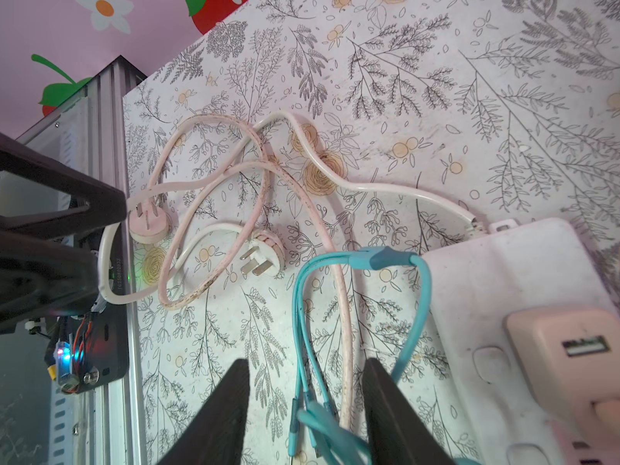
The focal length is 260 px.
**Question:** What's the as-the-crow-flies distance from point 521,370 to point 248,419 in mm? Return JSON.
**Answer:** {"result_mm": 188}

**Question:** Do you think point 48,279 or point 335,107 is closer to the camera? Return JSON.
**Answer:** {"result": "point 48,279"}

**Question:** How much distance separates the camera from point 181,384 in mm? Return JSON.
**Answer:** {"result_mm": 238}

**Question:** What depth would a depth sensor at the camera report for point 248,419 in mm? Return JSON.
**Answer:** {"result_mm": 210}

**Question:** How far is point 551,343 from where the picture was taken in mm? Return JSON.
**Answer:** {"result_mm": 98}

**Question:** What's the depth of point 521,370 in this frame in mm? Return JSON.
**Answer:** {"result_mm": 133}

